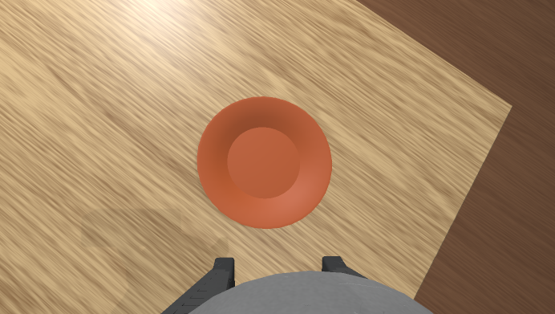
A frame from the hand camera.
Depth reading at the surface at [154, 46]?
37.5 cm.
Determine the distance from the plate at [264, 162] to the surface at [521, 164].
124.7 cm.
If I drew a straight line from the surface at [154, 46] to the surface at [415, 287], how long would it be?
42.4 cm.
